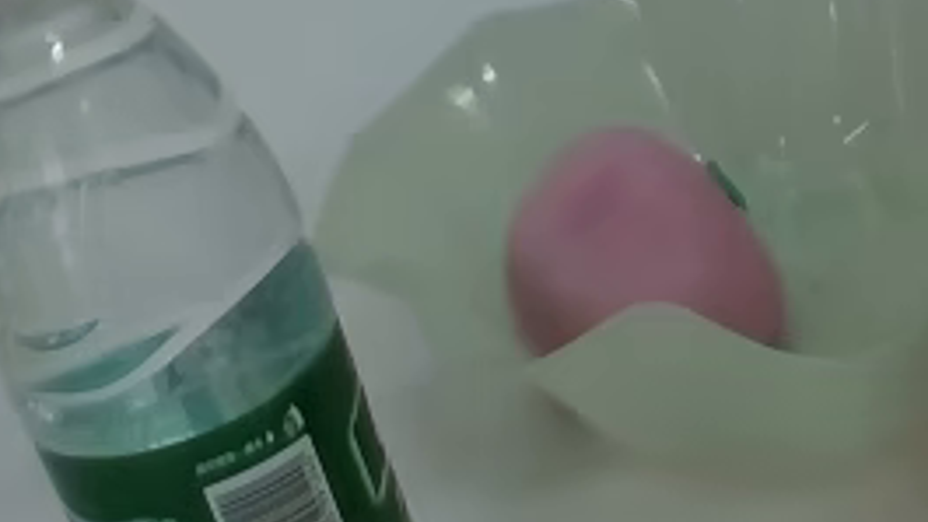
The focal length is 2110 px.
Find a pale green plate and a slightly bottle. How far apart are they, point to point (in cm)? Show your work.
Pale green plate: pixel (796, 54), depth ≈ 55.3 cm
Slightly bottle: pixel (148, 292), depth ≈ 35.0 cm
Gap in the image plane ≈ 15.5 cm
Depth gap = 55.3 - 35.0 = 20.3 cm
Distance = sqrt(gap in the image plane^2 + depth gap^2) = sqrt(15.5^2 + 20.3^2) = 25.5 cm
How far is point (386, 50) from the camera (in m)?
0.74
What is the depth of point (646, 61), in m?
0.56
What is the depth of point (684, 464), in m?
0.46
